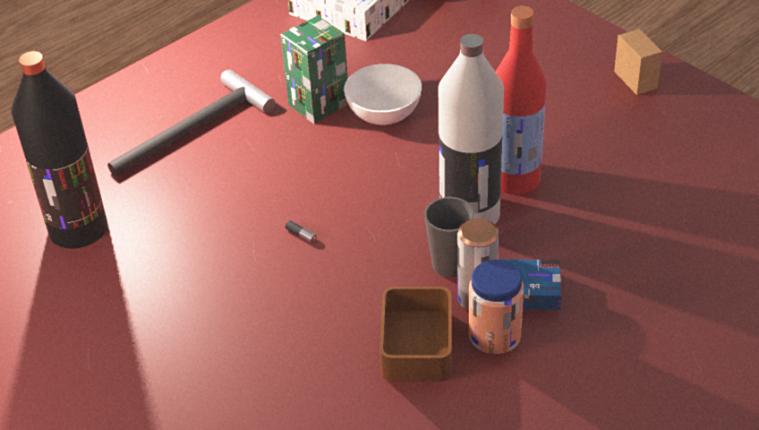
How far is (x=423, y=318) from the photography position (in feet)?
5.772

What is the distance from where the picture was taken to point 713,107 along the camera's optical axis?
206.1 cm

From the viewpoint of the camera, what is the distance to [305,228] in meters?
1.881

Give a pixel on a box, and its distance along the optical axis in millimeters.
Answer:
[638, 61], 2051 millimeters

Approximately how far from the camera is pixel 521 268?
1783mm

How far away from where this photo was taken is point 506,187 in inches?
75.96

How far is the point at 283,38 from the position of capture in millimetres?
2010

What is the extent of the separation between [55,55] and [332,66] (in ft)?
5.803

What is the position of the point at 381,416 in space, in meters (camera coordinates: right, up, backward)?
(0.003, -0.255, -1.647)

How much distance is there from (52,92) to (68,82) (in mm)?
1817

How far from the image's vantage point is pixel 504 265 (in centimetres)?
166.7

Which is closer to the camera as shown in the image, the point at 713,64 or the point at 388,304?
the point at 388,304

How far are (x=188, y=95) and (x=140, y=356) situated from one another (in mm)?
558

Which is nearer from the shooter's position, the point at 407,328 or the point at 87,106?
the point at 407,328

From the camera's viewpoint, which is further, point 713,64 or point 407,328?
point 713,64

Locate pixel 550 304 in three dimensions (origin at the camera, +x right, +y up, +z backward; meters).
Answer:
(0.232, -0.121, -1.756)

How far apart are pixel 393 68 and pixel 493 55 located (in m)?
0.197

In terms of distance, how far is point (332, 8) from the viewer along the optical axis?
2.224 m
